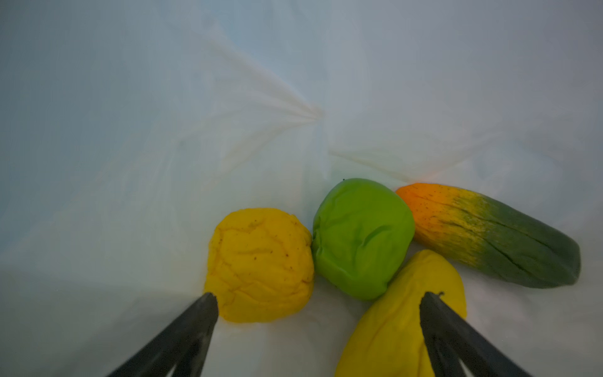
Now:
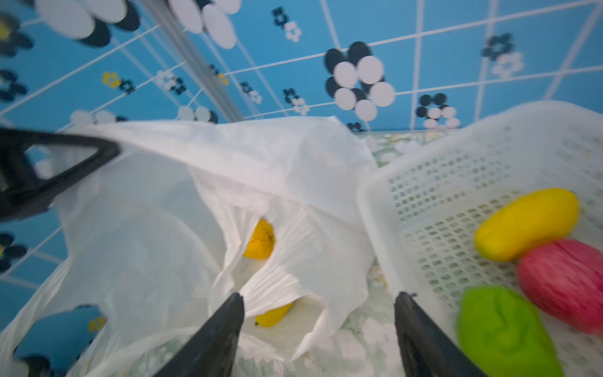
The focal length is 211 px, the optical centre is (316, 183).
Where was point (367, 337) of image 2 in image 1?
out of view
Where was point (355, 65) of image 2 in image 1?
out of view
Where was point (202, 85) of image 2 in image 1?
out of view
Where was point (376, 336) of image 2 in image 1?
out of view
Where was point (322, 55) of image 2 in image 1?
out of view
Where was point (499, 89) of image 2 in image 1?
out of view
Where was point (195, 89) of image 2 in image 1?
out of view
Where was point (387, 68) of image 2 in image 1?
out of view
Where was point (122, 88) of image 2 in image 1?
out of view
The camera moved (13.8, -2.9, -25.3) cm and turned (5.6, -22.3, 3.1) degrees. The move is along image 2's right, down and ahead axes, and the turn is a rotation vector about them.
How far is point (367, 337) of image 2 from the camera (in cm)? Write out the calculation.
In image 1: out of view, so can't triangulate
Depth by eye ≈ 26.7 cm
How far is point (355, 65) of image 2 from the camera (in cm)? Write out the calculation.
In image 1: out of view, so can't triangulate
Depth by eye ≈ 44.8 cm
